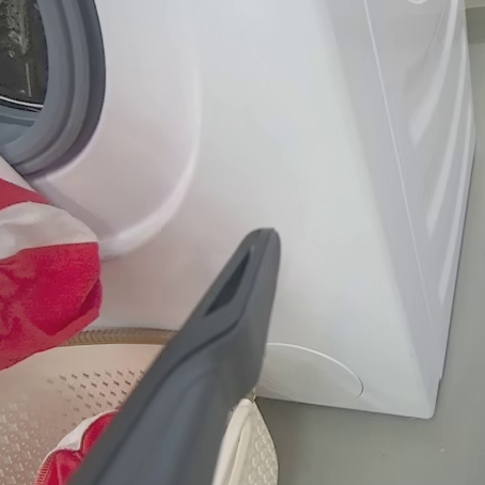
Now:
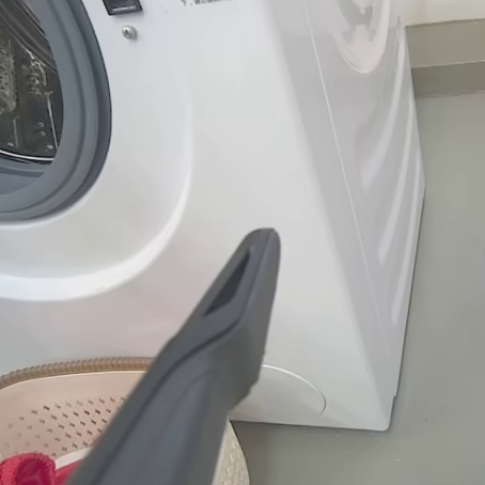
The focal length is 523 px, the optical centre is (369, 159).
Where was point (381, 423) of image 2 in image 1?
[425, 410]
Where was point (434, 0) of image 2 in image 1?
out of view
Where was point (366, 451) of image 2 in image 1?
[407, 438]
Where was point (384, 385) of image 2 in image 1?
[428, 368]
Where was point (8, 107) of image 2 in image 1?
[19, 50]
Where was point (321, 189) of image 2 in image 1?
[361, 143]
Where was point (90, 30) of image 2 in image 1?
out of view
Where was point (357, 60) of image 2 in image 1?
out of view
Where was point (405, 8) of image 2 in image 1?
out of view
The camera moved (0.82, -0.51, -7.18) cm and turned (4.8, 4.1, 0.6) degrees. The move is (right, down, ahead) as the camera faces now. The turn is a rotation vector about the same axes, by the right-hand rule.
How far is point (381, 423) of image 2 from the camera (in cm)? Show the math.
Same point in image 1: (425, 410)
Lens distortion: small
With the camera's turn undone = (425, 410) rotated by (-4.8, -4.1, -0.6) degrees = (392, 464)
Shift in y = 464 - 423 = 41 px
Pixels from centre = 464 - 159 = 305 px
Depth = (focal length * move down - pixels from centre * move ahead) / shift = (523 * (-0.51) - 305 * (-7.18)) / 41 = (-266.73 - (-2189.9)) / 41 = 1923.17 / 41 = 46.9 cm
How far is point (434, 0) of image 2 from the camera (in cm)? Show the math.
Same point in image 1: out of view, so can't triangulate
Depth by eye ≈ 103.8 cm
